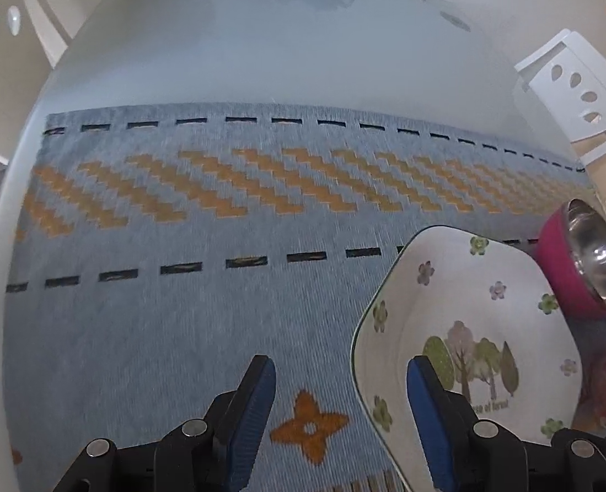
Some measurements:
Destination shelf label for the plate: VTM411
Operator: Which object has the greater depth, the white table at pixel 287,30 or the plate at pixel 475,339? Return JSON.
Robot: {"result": "white table"}
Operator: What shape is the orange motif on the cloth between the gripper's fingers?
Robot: It is shaped like a four-petaled flower.
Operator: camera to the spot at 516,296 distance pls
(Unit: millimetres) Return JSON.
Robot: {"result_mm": 220}
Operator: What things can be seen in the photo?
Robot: Plate, pink bowl, patterned cloth, table, white chairs, black gripper
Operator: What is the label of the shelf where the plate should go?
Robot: VTM411
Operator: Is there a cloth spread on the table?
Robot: Yes, a patterned cloth is spread on the table.
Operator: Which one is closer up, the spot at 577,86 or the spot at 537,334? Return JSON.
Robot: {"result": "spot at 537,334"}
